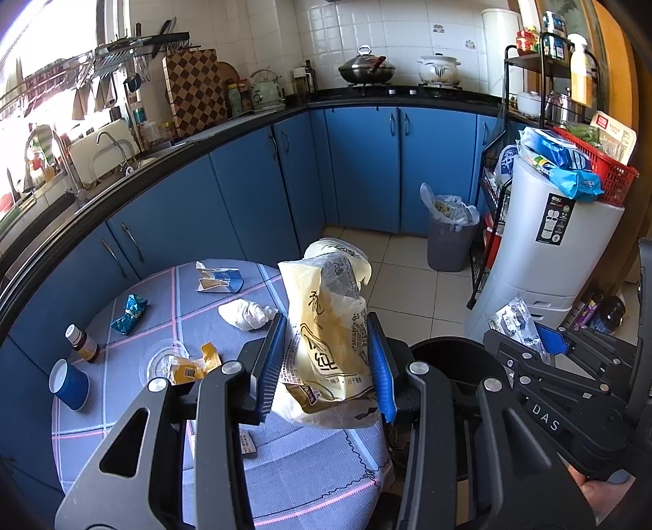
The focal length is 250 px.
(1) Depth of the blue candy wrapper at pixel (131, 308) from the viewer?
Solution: That's 342 mm.
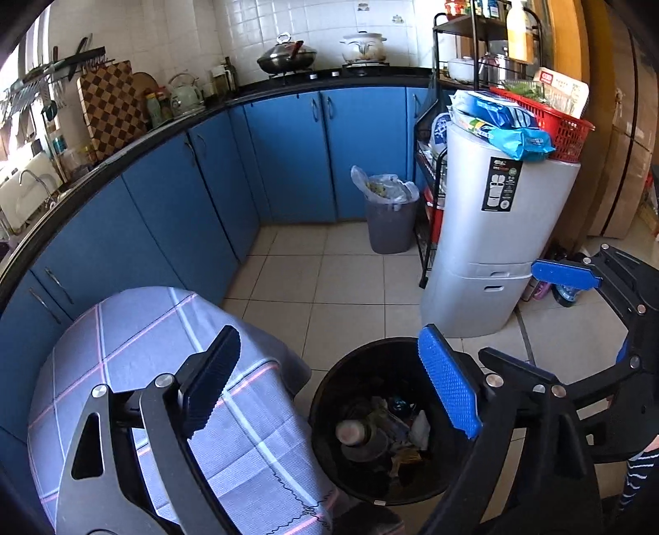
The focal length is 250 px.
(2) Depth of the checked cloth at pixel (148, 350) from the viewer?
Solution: That's 265 mm.
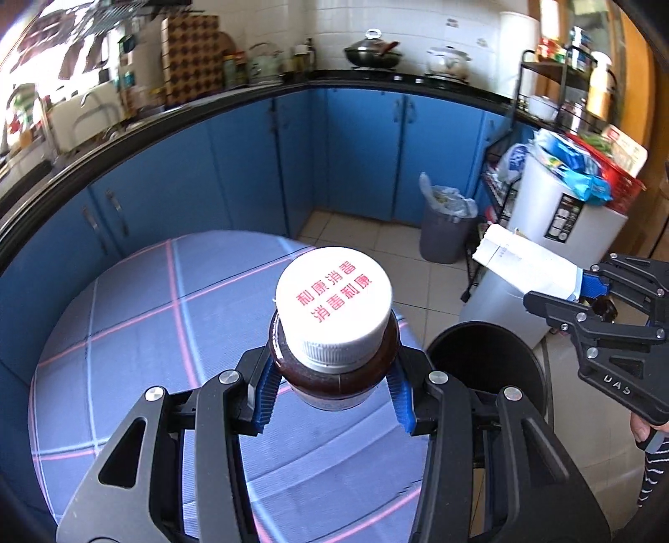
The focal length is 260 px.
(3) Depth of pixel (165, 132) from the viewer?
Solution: That's 438 mm.
